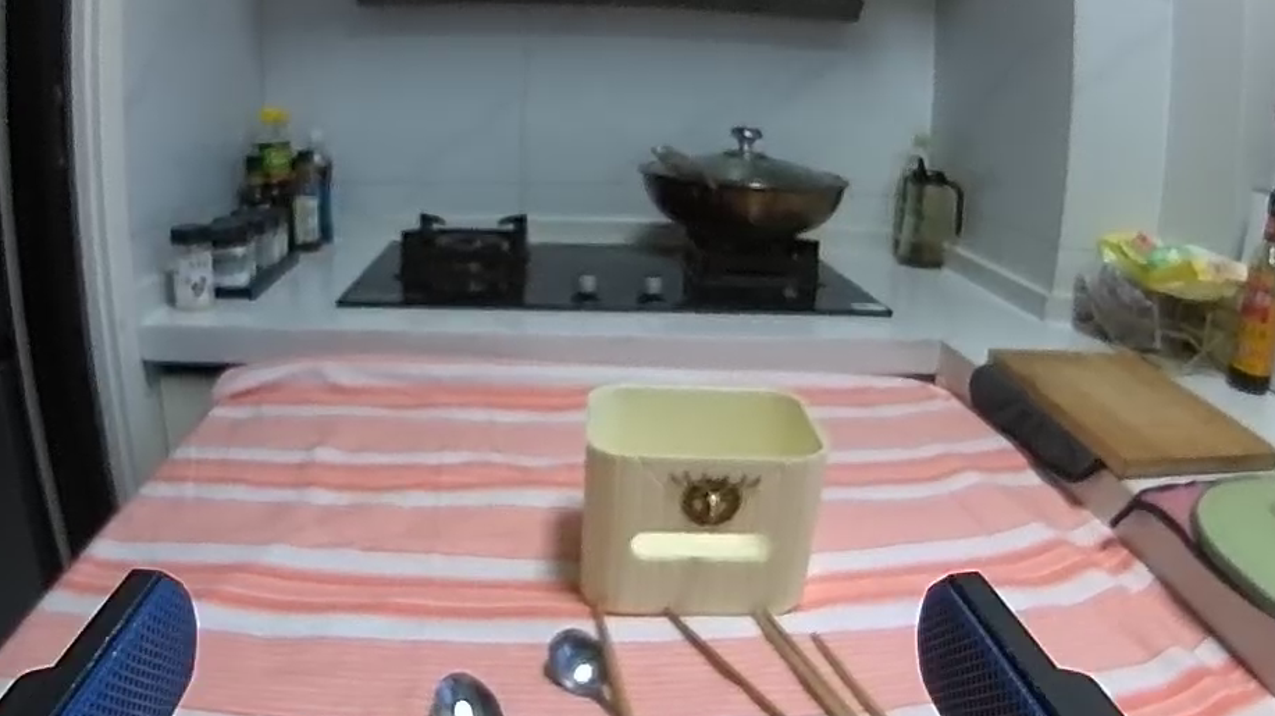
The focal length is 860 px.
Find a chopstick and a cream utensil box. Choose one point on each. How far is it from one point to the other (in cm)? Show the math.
Chopstick: pixel (688, 633), depth ≈ 54.2 cm
Cream utensil box: pixel (704, 483), depth ≈ 53.4 cm
Offset across the image ≈ 10.4 cm
Depth offset = 54.2 - 53.4 = 0.8 cm
Total distance = √(offset across the image² + depth offset²) = √(10.4² + 0.8²) = 10.4 cm
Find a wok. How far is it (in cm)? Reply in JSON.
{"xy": [727, 200], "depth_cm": 115.4}
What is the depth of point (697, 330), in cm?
102.8
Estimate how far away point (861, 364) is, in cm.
101.7
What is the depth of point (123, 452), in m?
0.983
